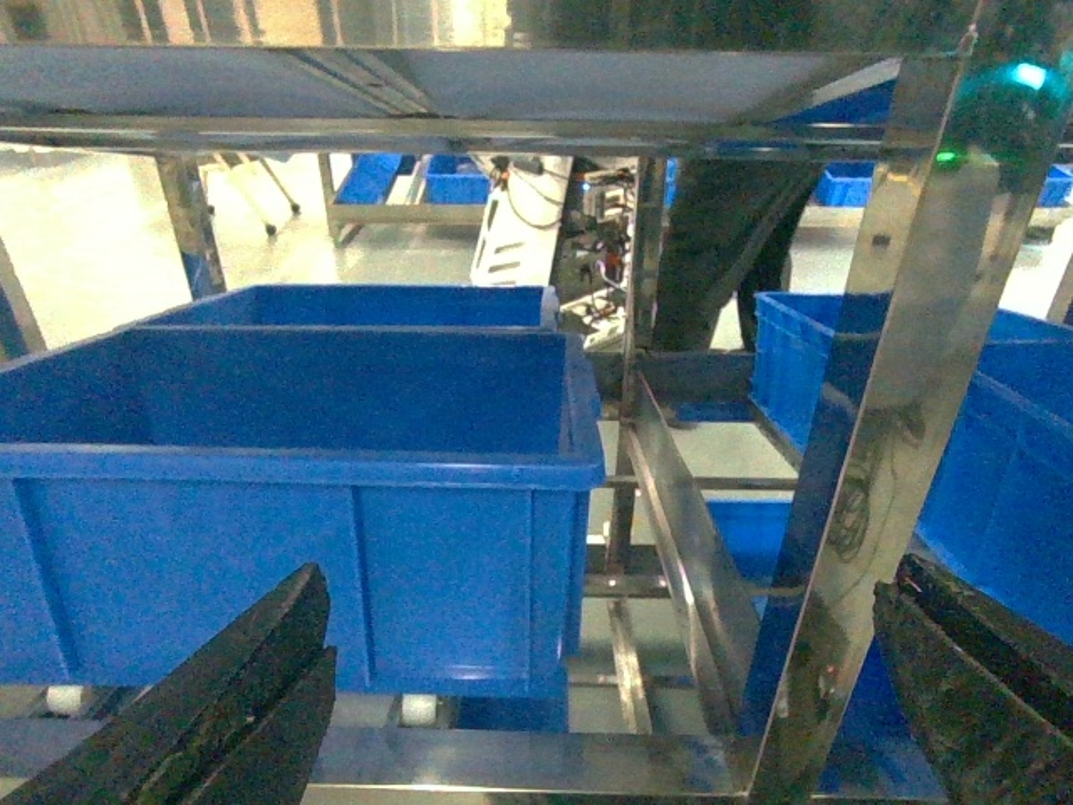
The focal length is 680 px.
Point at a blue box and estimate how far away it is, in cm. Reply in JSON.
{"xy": [262, 306], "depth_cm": 101.5}
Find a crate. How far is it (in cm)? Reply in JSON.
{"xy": [131, 544], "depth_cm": 39.8}
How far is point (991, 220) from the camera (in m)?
0.219
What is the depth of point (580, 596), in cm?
42.0
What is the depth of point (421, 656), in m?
0.424
